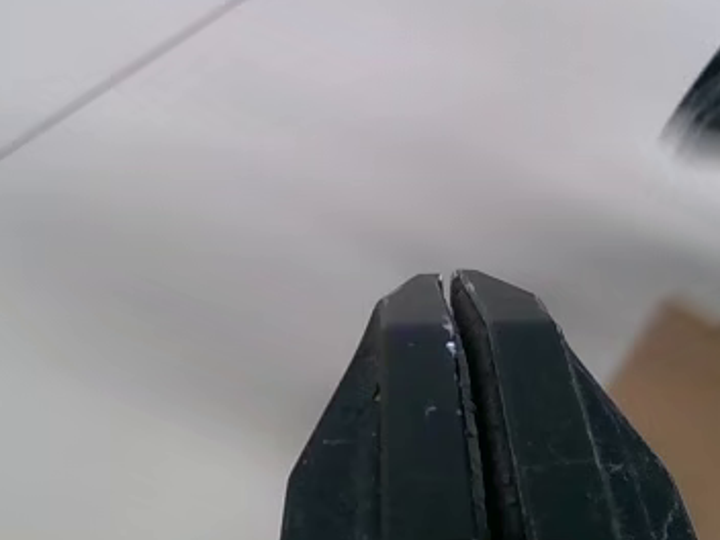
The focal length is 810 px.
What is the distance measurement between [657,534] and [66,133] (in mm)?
282

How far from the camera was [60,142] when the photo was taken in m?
0.30

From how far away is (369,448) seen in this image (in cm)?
6.7

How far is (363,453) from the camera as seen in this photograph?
6.7 cm

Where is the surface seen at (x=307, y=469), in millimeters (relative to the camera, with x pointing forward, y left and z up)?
(67, 4, -16)

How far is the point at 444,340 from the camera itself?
2.94 inches

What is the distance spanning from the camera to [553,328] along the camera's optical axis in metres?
0.08

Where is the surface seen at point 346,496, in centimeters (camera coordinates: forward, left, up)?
(6.4, 0.1, -1.8)

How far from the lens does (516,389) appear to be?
0.225 feet

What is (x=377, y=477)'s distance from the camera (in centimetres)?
6.4

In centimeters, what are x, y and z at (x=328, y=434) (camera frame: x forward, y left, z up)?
(7.0, 0.3, -1.4)

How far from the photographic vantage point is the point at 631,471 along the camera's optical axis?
0.06m

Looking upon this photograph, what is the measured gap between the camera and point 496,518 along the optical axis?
62mm
